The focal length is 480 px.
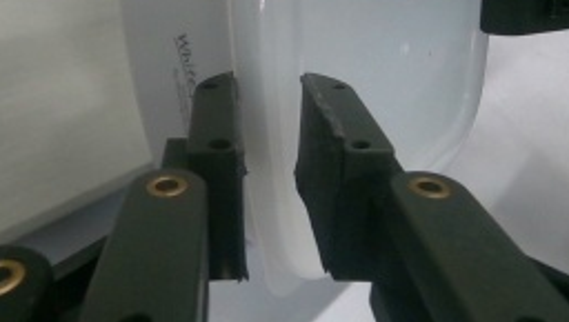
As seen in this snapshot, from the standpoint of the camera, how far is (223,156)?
8.1cm

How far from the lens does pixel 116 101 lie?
17.2 centimetres

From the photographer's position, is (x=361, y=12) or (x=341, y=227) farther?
(x=361, y=12)

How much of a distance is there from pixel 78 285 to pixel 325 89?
6.3cm

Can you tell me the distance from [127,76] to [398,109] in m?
0.104

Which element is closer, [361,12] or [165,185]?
[165,185]

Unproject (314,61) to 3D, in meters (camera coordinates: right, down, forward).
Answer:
(0.008, -0.028, 0.135)

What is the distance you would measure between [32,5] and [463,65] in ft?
0.563

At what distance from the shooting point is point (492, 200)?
0.262 metres

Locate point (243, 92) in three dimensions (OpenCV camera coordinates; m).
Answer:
(-0.010, -0.016, 0.111)

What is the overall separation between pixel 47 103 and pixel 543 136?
11.67 inches

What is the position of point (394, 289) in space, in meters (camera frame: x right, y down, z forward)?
(0.017, 0.020, 0.079)

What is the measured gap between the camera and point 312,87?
0.345ft

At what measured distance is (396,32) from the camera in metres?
0.167

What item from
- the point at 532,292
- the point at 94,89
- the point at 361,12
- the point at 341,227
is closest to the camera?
the point at 532,292

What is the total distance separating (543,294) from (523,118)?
29.7cm

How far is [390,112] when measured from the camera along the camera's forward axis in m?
0.181

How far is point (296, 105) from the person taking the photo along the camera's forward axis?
0.122 meters

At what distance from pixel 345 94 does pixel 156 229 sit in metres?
0.055

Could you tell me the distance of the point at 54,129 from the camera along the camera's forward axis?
0.506ft

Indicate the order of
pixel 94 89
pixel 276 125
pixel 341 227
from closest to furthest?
pixel 341 227 < pixel 276 125 < pixel 94 89

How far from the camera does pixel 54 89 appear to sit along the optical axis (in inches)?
6.40

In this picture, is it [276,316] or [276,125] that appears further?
[276,316]
